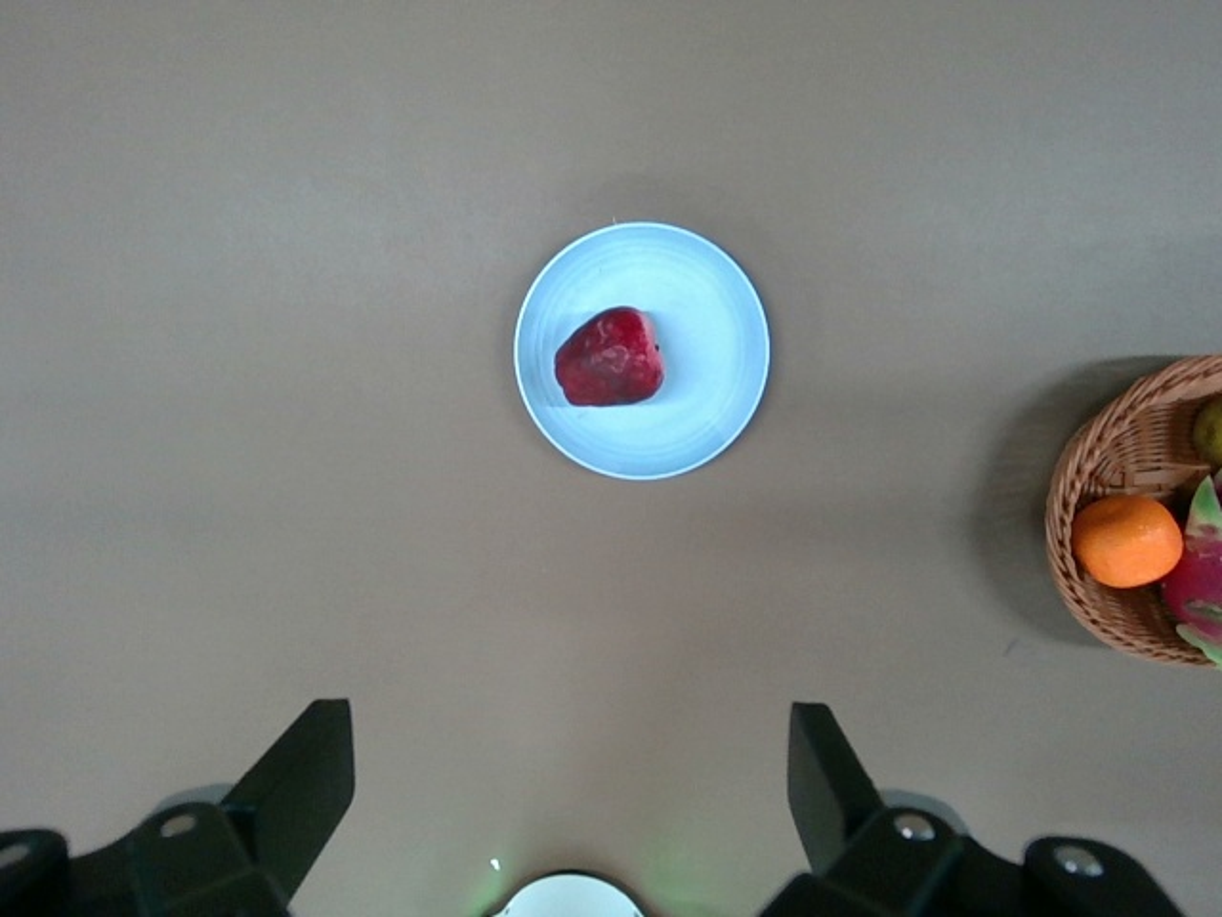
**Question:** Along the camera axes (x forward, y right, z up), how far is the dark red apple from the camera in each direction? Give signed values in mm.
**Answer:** [535, -6, 74]

